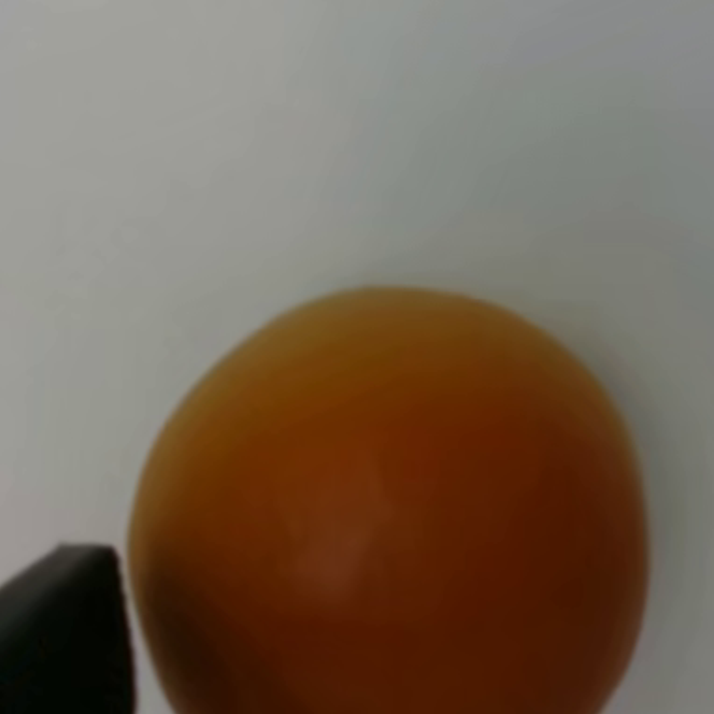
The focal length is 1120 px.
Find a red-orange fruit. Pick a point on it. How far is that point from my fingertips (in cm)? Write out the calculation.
Where the fingertips would meet: pixel (564, 595), depth: about 12.0 cm
Red-orange fruit: pixel (389, 513), depth: about 11.8 cm
Ahead = object depth - fingertip depth = 11.8 - 12.0 = -0.2 cm
Right of the fingertips: about -1.8 cm
Down from the fingertips: about -0.9 cm
Total distance = sqrt(ahead^2 + right^2 + down^2) = sqrt((-0.2)^2 + (-1.8)^2 + (-0.9)^2) = 2.0 cm
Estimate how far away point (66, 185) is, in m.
0.159
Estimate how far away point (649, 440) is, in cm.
17.6
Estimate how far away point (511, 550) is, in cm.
12.1
